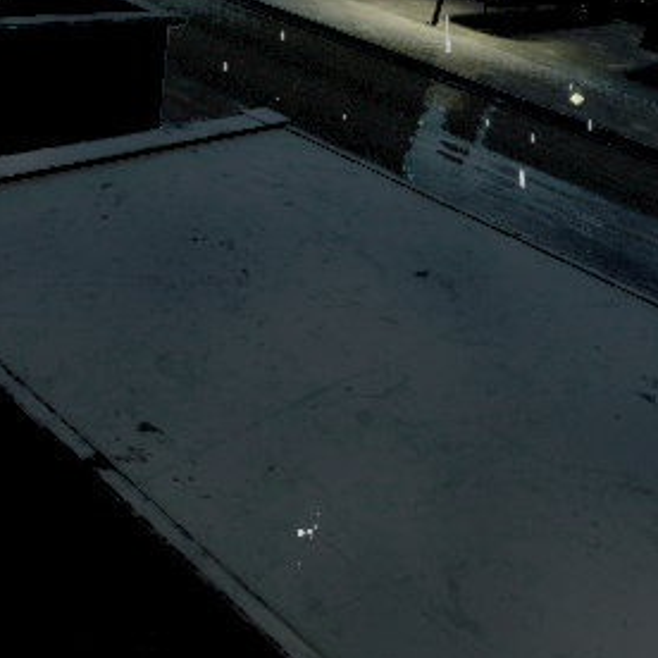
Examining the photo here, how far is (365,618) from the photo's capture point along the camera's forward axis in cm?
168

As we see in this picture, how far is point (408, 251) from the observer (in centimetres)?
325

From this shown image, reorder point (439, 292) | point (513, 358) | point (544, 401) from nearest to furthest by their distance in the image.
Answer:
point (544, 401) → point (513, 358) → point (439, 292)

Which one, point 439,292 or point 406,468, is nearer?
point 406,468

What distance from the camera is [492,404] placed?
245cm

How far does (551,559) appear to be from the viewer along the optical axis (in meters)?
1.95

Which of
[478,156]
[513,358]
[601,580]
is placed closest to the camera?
[601,580]

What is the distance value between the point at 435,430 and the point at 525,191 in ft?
51.0

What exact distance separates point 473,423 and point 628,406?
611 millimetres

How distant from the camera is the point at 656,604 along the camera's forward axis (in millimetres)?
1903

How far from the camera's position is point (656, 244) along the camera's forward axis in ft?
52.0

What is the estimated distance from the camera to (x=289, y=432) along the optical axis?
214cm

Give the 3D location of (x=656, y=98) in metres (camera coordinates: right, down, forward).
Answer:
(11.20, -7.92, 26.92)

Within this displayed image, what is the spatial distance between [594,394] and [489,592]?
103 cm

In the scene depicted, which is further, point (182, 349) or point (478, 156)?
point (478, 156)

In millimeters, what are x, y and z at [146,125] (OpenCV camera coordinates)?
(-1270, -1414, 5208)

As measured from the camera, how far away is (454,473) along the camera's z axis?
2142 millimetres

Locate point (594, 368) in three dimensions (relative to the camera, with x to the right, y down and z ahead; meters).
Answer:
(0.94, 0.14, 2.77)

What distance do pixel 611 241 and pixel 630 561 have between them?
14.5 meters

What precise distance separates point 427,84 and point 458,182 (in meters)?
7.69

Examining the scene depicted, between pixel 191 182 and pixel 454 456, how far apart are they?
6.08 ft

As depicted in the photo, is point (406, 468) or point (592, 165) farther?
point (592, 165)

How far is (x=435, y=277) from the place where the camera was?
310 centimetres
